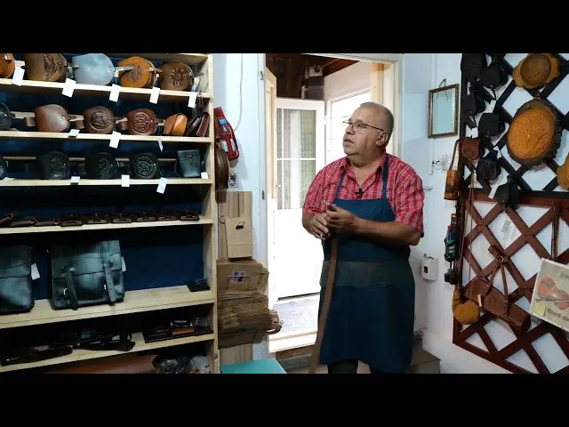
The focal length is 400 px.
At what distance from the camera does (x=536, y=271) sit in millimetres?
2135

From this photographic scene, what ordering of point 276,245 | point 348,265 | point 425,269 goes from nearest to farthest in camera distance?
point 348,265 < point 425,269 < point 276,245

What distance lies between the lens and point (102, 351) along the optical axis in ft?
6.42

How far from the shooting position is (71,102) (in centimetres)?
207

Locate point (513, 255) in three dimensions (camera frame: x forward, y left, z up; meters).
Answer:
(2.26, -1.28, -0.24)

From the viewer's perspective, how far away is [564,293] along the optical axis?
1920 millimetres

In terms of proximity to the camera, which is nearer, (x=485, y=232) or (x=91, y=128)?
(x=91, y=128)

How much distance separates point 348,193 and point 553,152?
1.12 m

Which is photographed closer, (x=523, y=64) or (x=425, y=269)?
(x=523, y=64)

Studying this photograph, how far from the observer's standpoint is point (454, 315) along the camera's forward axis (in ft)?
8.25

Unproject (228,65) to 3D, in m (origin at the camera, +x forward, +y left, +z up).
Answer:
(2.40, 0.33, 0.88)

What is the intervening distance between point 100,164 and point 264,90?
1074mm

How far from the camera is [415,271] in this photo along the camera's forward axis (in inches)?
116

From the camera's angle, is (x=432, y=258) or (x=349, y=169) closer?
(x=349, y=169)

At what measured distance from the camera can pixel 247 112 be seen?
2.46 m

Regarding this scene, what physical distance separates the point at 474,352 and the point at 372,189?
61.0 inches

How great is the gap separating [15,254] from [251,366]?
136 cm

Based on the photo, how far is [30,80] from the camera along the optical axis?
1.78 m

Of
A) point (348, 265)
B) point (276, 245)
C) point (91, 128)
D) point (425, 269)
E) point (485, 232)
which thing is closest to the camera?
point (348, 265)

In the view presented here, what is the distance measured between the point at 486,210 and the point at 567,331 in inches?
30.5

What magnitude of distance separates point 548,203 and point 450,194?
58 cm

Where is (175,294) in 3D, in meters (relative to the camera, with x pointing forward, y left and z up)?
(2.16, 0.58, -0.43)

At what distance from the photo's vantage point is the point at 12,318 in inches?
71.9
